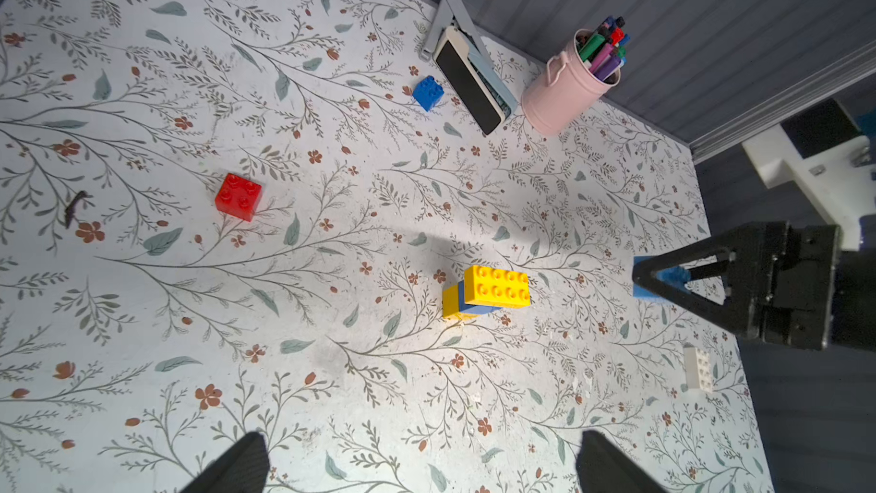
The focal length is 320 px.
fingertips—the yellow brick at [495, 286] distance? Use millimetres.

~224 mm.

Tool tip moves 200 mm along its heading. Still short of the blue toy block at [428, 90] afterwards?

Yep.

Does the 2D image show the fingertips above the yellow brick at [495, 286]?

Nope.

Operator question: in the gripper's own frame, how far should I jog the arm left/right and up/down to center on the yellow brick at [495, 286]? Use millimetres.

Right by 72 mm and down by 67 mm.

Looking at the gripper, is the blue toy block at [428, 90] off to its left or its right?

Right.

